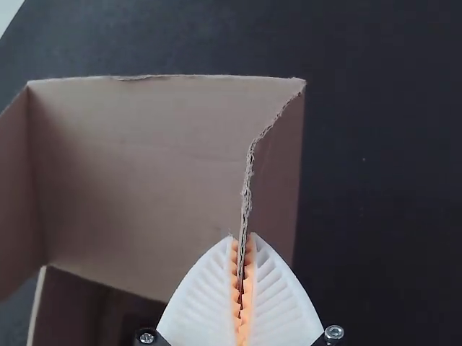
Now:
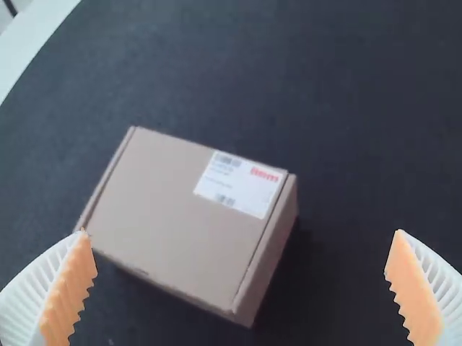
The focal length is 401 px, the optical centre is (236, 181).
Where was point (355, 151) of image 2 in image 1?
[381, 218]
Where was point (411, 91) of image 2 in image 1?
[442, 102]
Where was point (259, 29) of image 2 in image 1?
[212, 40]
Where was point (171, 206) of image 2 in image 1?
out of view
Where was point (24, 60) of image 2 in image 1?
out of view
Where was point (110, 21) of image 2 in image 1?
[27, 63]
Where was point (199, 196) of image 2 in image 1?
out of view
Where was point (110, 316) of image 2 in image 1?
out of view
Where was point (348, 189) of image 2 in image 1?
[377, 282]
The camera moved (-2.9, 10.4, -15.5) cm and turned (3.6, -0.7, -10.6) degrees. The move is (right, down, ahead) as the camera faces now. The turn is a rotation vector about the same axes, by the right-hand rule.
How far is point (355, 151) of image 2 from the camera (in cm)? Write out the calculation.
In image 1: (381, 218)
Lens distortion: too large to triangulate
Depth ~ 44.2 cm
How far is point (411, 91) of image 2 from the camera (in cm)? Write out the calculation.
In image 1: (442, 102)
Lens distortion: too large to triangulate
Depth ~ 47.1 cm
